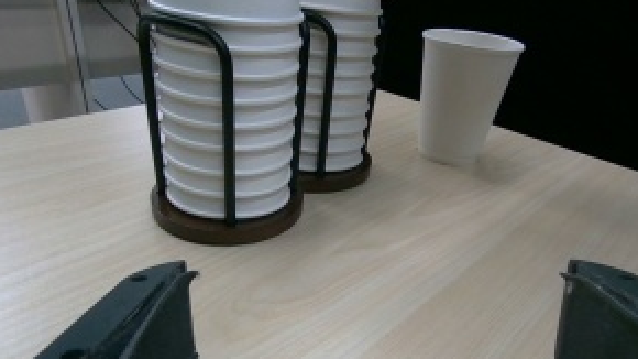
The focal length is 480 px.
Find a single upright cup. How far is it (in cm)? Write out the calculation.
Position in the image: (467, 91)
Opposite edges: (467, 166), (474, 32)
Apparent size = √((474 - 467)² + (166 - 32)²) = 134 px
True size ≈ 11.9 cm
Depth = focal length · true size / apparent size = 480 · 11.9 / 134 = 42.6 cm
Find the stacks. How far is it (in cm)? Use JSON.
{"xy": [196, 115], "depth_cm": 25.3}
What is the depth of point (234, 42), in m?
0.235
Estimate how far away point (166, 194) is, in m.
0.297
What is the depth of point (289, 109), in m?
0.278
